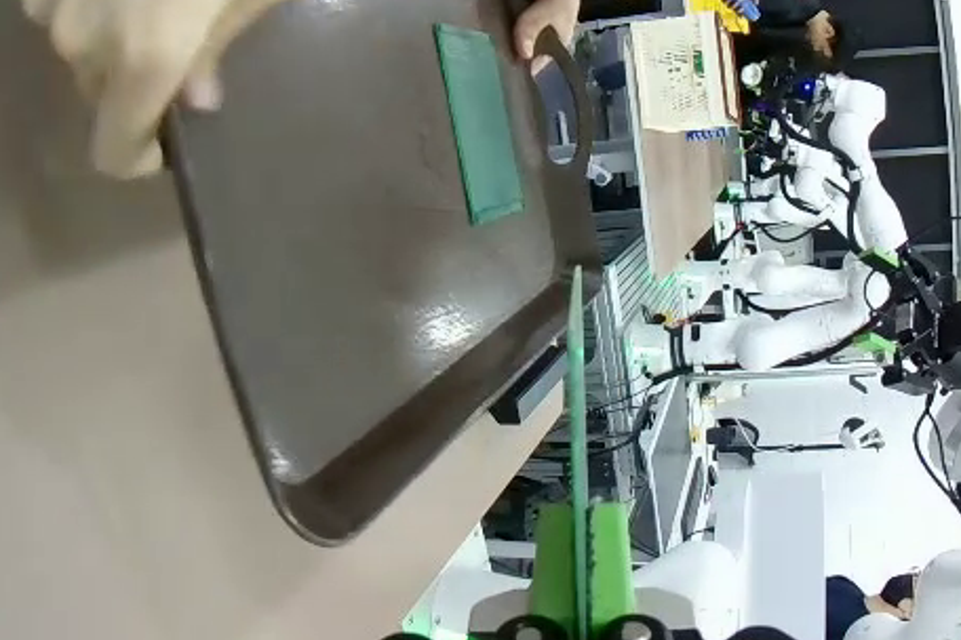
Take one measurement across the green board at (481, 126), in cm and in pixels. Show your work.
Physical span ≈ 12.7 cm
Edges: (463, 29), (499, 217)
Span in the image = √((499 - 463)² + (217 - 29)²) = 191 px
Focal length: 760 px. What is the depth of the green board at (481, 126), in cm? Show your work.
Depth = focal length × physical span / span in the image = 760 × 12.7 / 191 = 50.5 cm
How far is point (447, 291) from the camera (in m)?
0.424
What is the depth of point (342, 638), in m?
0.562
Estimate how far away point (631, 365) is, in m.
2.003
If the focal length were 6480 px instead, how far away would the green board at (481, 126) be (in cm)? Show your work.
Depth = focal length × physical span / span in the image = 6480 × 12.7 / 191 = 430.9 cm
